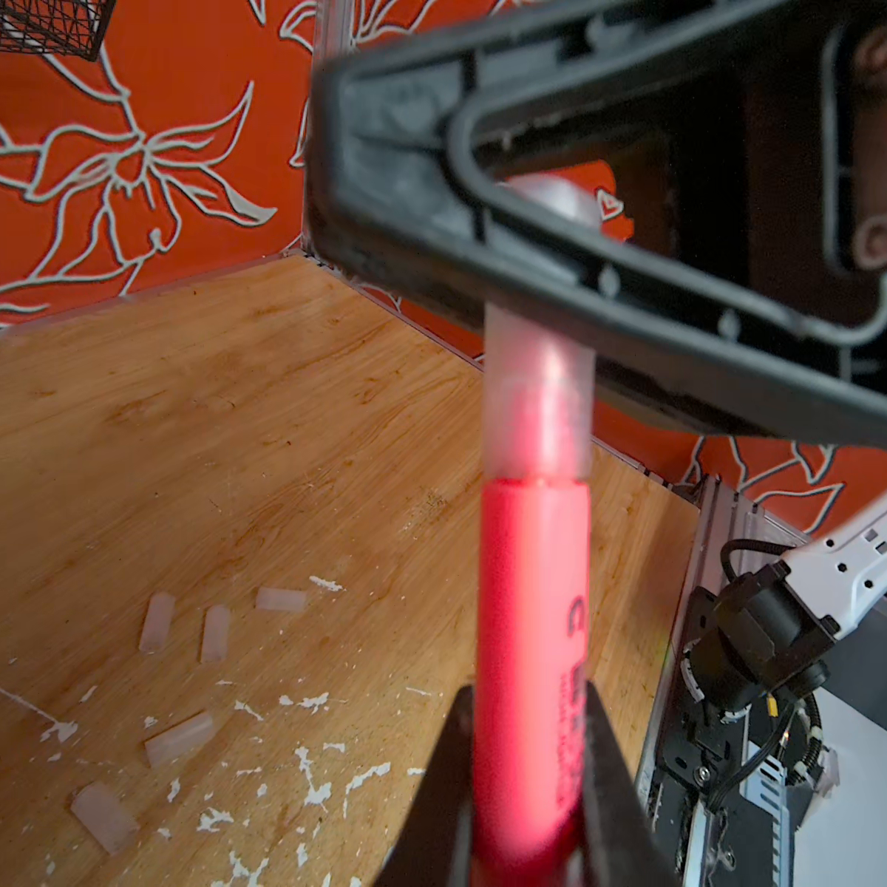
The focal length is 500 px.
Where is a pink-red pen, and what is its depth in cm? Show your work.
Position in the image: (532, 615)
Edge pixels: (479, 593), (588, 597)
Size in pixels = √((588 - 479)² + (597 - 593)²) = 109 px
True size ≈ 1.4 cm
Distance from the camera = focal length × true size / size in pixels = 500 × 1.4 / 109 = 6.4 cm
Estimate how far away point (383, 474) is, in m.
0.533
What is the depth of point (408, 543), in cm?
48.2
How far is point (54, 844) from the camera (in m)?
0.273
